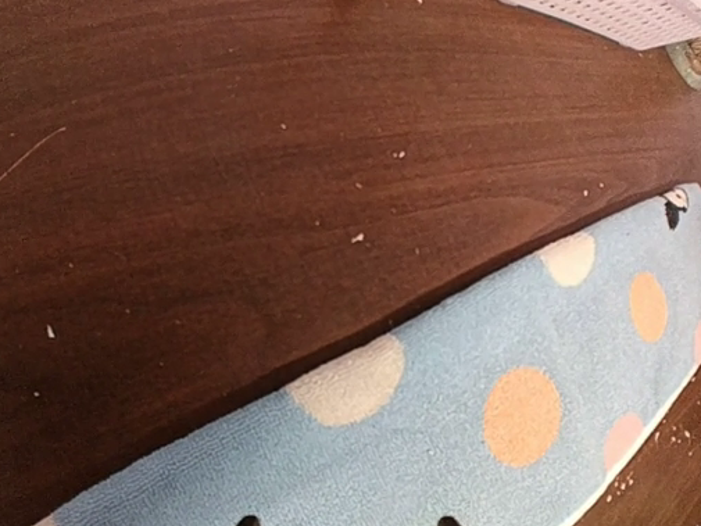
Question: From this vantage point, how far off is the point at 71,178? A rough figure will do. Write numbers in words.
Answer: Fifteen centimetres.

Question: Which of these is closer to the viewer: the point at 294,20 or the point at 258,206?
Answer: The point at 258,206.

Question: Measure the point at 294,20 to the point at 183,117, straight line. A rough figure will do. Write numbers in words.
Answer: Eight centimetres.

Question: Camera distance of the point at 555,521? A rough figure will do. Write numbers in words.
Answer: Eighteen centimetres.

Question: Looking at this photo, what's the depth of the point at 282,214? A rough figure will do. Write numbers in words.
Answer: Eighteen centimetres.

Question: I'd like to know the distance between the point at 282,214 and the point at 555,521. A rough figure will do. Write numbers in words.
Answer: Nineteen centimetres.

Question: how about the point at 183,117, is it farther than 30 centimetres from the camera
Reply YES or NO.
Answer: NO.

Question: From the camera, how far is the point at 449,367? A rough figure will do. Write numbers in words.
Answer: Eighteen centimetres.

